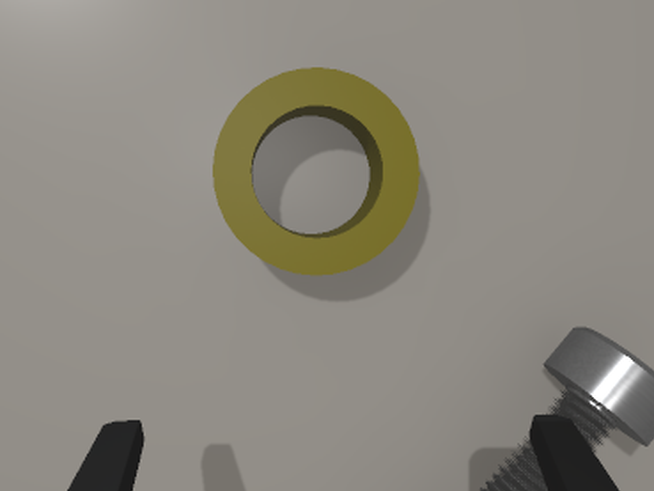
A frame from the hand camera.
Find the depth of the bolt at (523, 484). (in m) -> 0.160 meters or so.
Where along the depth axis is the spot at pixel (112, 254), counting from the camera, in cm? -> 16.4 centimeters or so.
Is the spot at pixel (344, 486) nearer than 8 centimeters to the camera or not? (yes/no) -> No.
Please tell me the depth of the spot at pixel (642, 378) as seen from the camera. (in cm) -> The depth is 15.0 centimeters.
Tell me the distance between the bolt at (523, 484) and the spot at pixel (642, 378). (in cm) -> ~3.9 centimeters
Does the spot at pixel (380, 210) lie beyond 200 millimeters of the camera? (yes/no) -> No.
